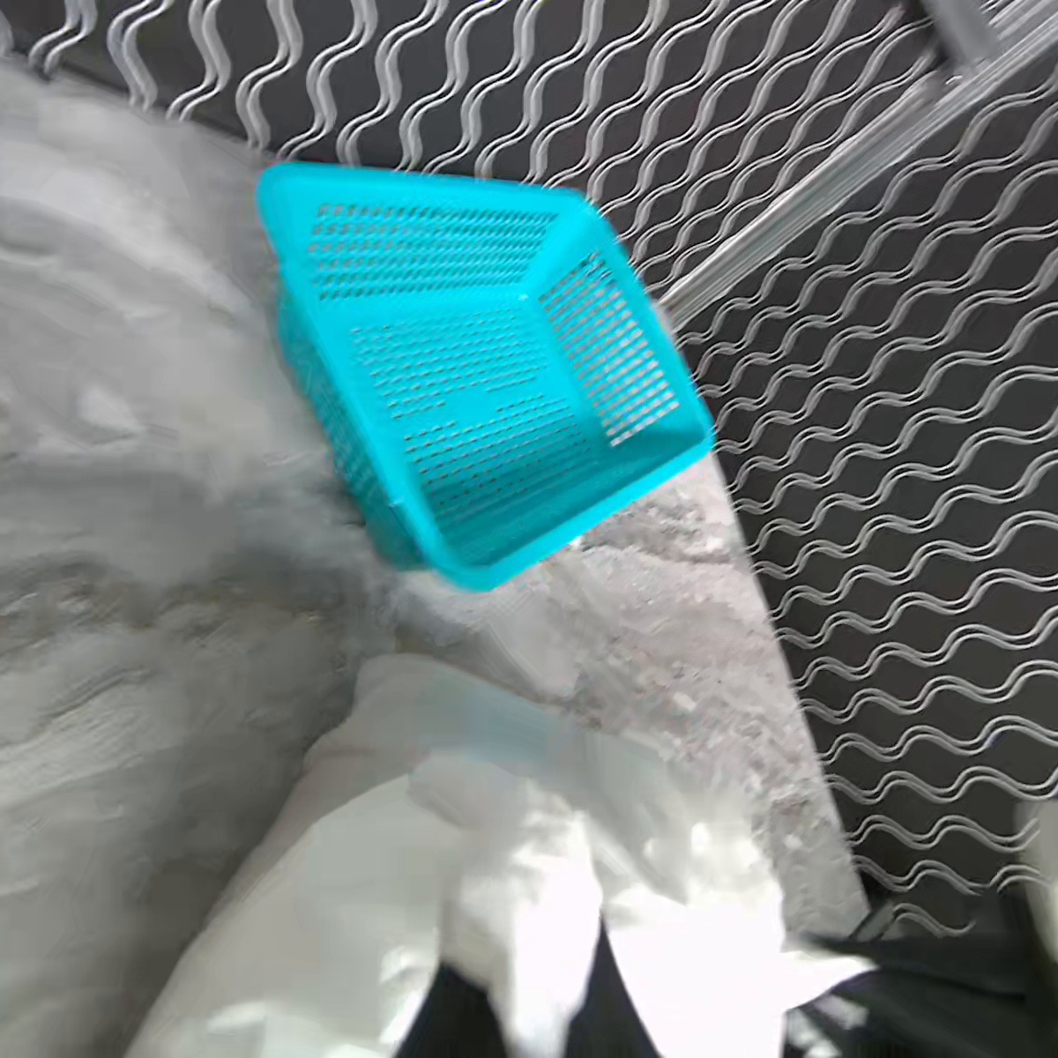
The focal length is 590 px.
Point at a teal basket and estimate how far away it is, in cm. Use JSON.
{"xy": [489, 368], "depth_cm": 55.0}
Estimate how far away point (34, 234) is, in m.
0.343
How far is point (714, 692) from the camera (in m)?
0.592
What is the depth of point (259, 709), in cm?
33.0
